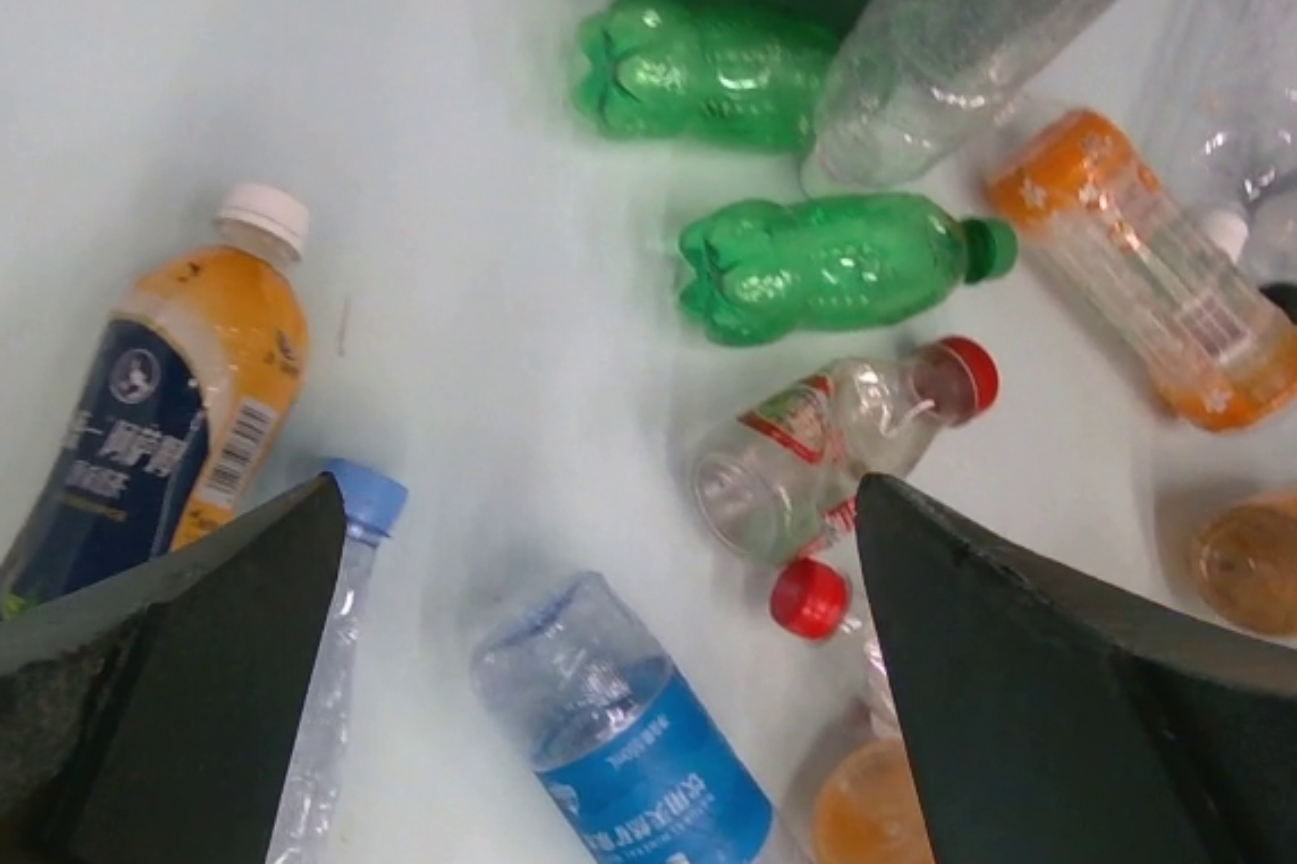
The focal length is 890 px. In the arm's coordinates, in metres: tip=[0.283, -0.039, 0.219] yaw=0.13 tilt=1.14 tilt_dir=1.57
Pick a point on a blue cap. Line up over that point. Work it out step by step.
Blue cap: at (375, 500)
Where the gripper would land: (449, 563)
Gap right in the picture ≈ -0.031 m
Gap up in the picture ≈ 0.020 m
Picture right, in the arm's axes = (cos(yaw), sin(yaw)) = (cos(0.13), sin(0.13)) = (0.992, 0.130)
Picture up, in the arm's axes = (-sin(yaw), cos(yaw)) = (-0.130, 0.992)
Move = gap right × picture right + gap up × picture up = -0.031 × (0.992, 0.130) + 0.020 × (-0.130, 0.992) = (-0.033, 0.016) m
Goal = tip + move = (0.283, -0.039) + (-0.033, 0.016) = (0.250, -0.023) m
Length of the move = √((-0.033)² + 0.016²) = 0.037 m
Lined up already (within 0.02 m)? 0.037 ≥ 0.02, so no
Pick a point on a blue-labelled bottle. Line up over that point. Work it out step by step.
Blue-labelled bottle: at (586, 692)
Where the gripper would land: (449, 563)
Gap right in the picture ≈ 0.042 m
Gap up in the picture ≈ -0.045 m
Picture right, in the arm's axes = (cos(yaw), sin(yaw)) = (cos(0.13), sin(0.13)) = (0.992, 0.130)
Picture up, in the arm's axes = (-sin(yaw), cos(yaw)) = (-0.130, 0.992)
Move = gap right × picture right + gap up × picture up = 0.042 × (0.992, 0.130) + (-0.045) × (-0.130, 0.992) = (0.048, -0.039) m
Goal = tip + move = (0.283, -0.039) + (0.048, -0.039) = (0.331, -0.078) m
Length of the move = √(0.048² + (-0.039)²) = 0.062 m
Lined up already (within 0.02 m)? 0.062 ≥ 0.02, so no
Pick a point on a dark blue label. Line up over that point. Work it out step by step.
Dark blue label: at (667, 810)
Where the gripper would land: (449, 563)
Gap right in the picture ≈ 0.067 m
Gap up in the picture ≈ -0.081 m
Picture right, in the arm's axes = (cos(yaw), sin(yaw)) = (cos(0.13), sin(0.13)) = (0.992, 0.130)
Picture up, in the arm's axes = (-sin(yaw), cos(yaw)) = (-0.130, 0.992)
Move = gap right × picture right + gap up × picture up = 0.067 × (0.992, 0.130) + (-0.081) × (-0.130, 0.992) = (0.077, -0.072) m
Goal = tip + move = (0.283, -0.039) + (0.077, -0.072) = (0.360, -0.111) m
Length of the move = √(0.077² + (-0.072)²) = 0.105 m
Lined up already (within 0.02 m)? 0.105 ≥ 0.02, so no
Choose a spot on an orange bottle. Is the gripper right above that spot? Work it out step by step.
Orange bottle: at (1225, 361)
Where the gripper would land: (449, 563)
Gap right in the picture ≈ 0.355 m
Gap up in the picture ≈ 0.096 m
Picture right, in the arm's axes = (cos(yaw), sin(yaw)) = (cos(0.13), sin(0.13)) = (0.992, 0.130)
Picture up, in the arm's axes = (-sin(yaw), cos(yaw)) = (-0.130, 0.992)
Move = gap right × picture right + gap up × picture up = 0.355 × (0.992, 0.130) + 0.096 × (-0.130, 0.992) = (0.340, 0.141) m
Goal = tip + move = (0.283, -0.039) + (0.340, 0.141) = (0.623, 0.102) m
Length of the move = √(0.340² + 0.141²) = 0.368 m
Lined up (within 0.02 m)? 0.368 ≥ 0.02, so no
